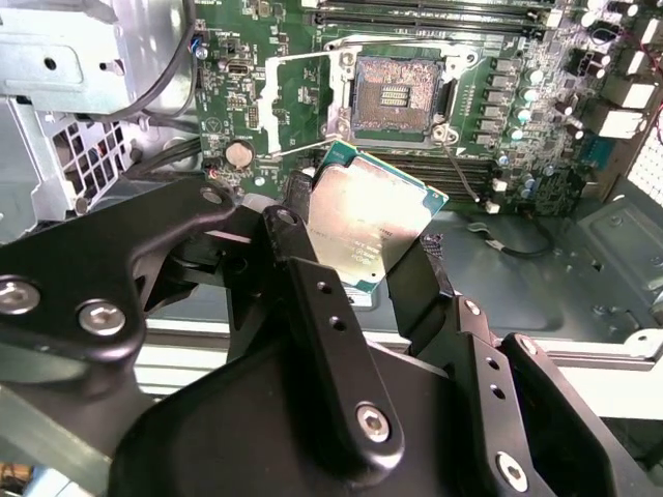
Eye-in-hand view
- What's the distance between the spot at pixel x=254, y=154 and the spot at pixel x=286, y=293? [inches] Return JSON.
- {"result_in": 9.8}
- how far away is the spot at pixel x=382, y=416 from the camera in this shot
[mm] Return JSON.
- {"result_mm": 65}
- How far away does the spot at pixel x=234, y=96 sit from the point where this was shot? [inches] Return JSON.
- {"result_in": 11.5}
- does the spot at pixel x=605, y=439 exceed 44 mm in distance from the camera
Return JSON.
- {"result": true}
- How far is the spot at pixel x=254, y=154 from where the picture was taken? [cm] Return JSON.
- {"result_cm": 31.7}
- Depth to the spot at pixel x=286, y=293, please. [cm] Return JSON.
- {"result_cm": 8.8}
